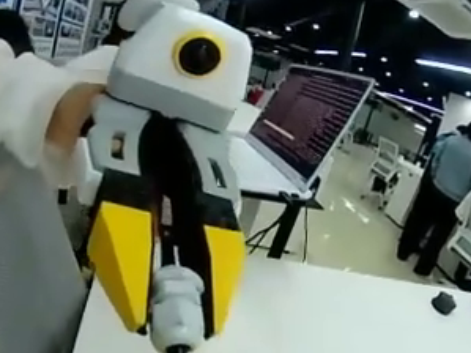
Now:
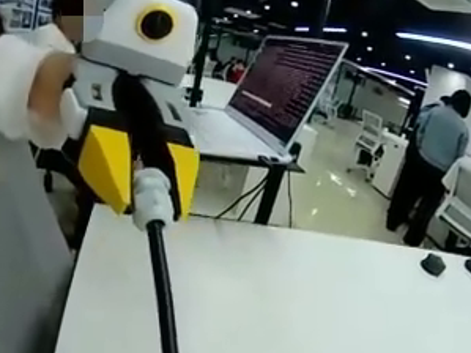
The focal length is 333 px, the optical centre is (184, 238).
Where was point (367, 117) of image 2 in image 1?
[383, 143]
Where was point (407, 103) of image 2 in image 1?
[423, 130]
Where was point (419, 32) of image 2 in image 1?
[438, 59]
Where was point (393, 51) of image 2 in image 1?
[411, 77]
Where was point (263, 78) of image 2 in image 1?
[287, 108]
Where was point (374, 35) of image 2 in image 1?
[393, 61]
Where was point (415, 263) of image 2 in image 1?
[425, 302]
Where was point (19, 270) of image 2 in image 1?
[33, 301]
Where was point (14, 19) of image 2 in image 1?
[37, 27]
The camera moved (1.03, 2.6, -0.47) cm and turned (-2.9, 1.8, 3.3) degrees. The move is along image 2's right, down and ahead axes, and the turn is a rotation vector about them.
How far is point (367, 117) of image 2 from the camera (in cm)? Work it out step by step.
Same point in image 1: (383, 143)
Lens distortion: too large to triangulate
Estimated depth ≈ 366.1 cm
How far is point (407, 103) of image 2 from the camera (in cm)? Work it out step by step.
Same point in image 1: (423, 130)
Lens distortion: too large to triangulate
Estimated depth ≈ 445.1 cm
